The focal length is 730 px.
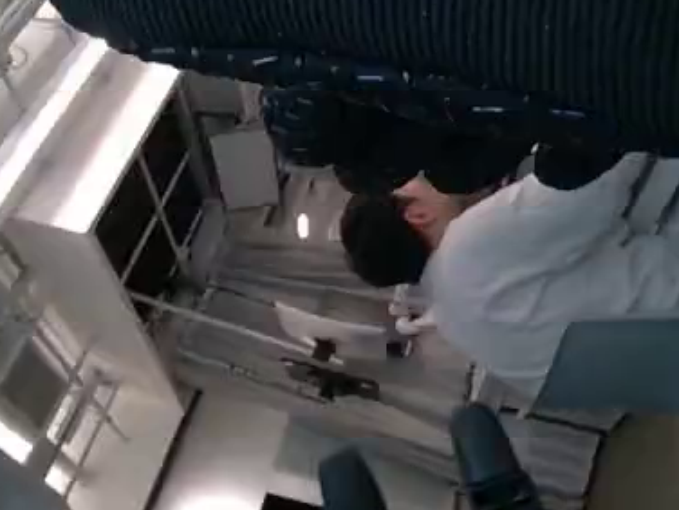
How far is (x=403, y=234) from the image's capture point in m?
1.271

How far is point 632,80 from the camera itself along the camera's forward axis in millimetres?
73

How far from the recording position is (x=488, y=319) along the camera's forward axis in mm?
1196

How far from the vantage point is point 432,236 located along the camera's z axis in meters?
1.284

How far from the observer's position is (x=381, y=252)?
1.279 m
